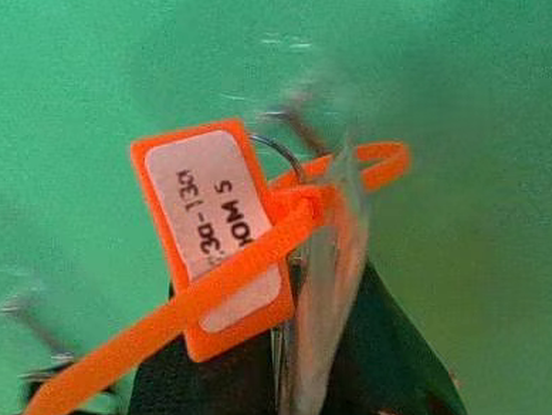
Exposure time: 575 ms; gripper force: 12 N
Q1. Would you say pixel (158, 120) or the orange tag at pixel (207, 225) is farther from the camera?
A1. Pixel (158, 120).

Q2. Pixel (311, 88) — depth in mm?
A2. 116 millimeters.

Q3. Is pixel (71, 213) or is pixel (488, 149) the farther one from the camera?
A3. Pixel (71, 213).

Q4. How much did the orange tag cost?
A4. Can't tell from the photo.

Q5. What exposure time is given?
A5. The exposure time given is 575 ms.

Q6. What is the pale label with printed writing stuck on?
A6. The pale label is on the orange tag.

Q7. How far apart are the small metal hook at pixel (300, 127) and the orange tag at pixel (207, 225) in real space, point to point in mm?
A7. 49 millimeters.

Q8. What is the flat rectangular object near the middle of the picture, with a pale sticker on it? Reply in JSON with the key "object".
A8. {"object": "orange tag"}

